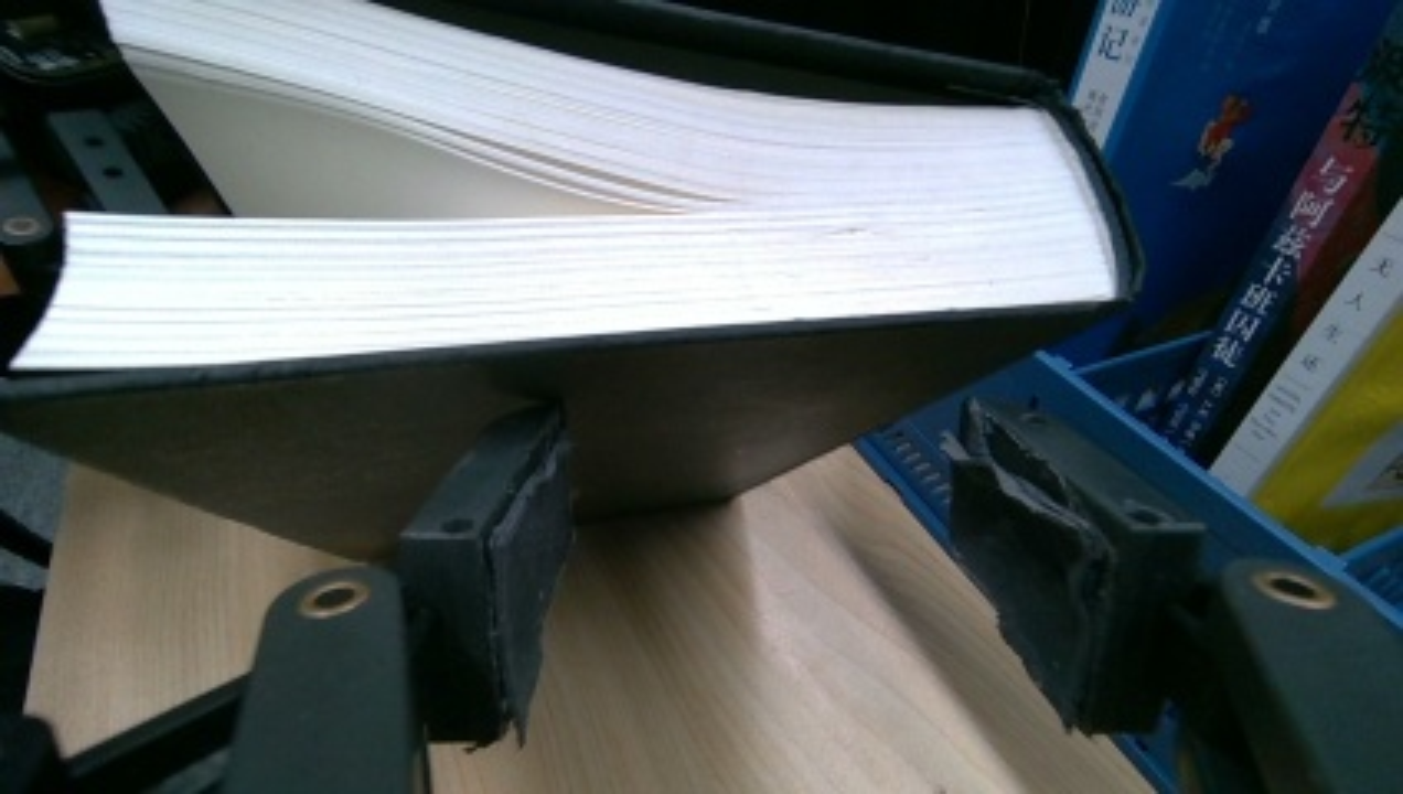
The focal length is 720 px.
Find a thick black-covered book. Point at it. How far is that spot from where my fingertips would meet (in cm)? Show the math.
Where the fingertips would meet: at (757, 439), depth ≈ 11.2 cm
Thick black-covered book: at (269, 365), depth ≈ 9.3 cm
Forward = object depth − fingertip depth = 9.3 − 11.2 = -1.9 cm
Right of the fingertips ≈ -6.5 cm
Down from the fingertips ≈ -1.1 cm
Distance = √(forward² + right² + down²) = √((-1.9)² + (-6.5)² + (-1.1)²) = 6.9 cm
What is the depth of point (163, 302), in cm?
9.4
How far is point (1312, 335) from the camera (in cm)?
20.7
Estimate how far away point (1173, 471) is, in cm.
19.1
